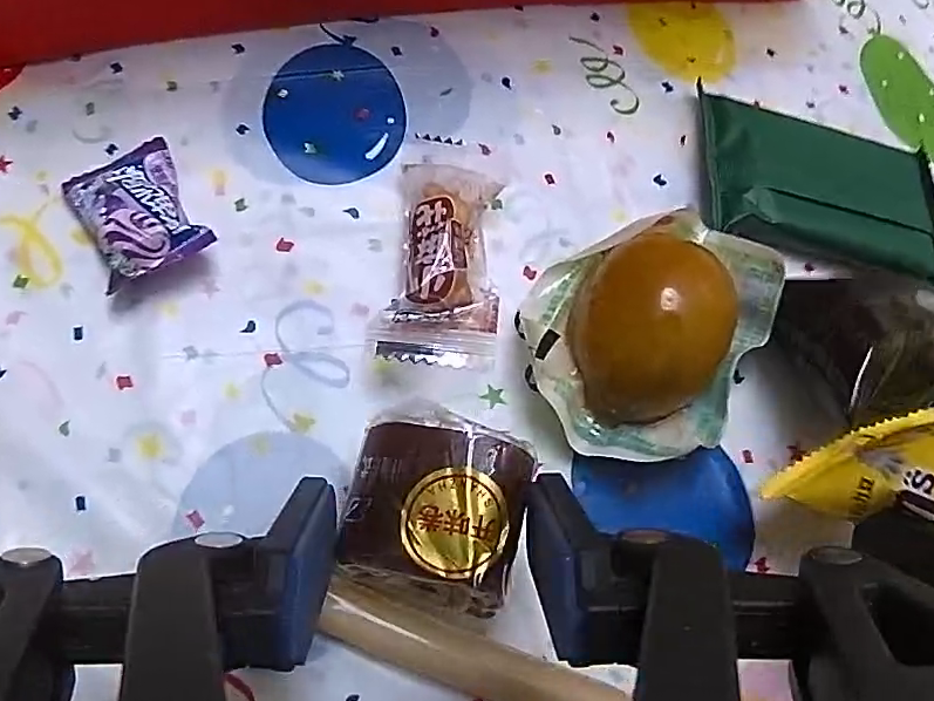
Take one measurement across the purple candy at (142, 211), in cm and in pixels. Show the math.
Real size ≈ 2.4 cm
Endpoints: (92, 238), (179, 192)
Size in the image = sqrt((179 - 92)^2 + (238 - 192)^2) = 98 px
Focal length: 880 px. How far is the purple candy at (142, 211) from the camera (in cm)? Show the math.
Distance from the camera = focal length * real size / size in the image = 880 * 2.4 / 98 = 21.6 cm
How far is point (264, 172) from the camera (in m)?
0.221
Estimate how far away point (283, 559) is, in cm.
10.6
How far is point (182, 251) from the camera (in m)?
0.199
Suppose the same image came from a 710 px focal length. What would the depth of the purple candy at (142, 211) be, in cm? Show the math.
Distance from the camera = focal length * real size / size in the image = 710 * 2.4 / 98 = 17.4 cm
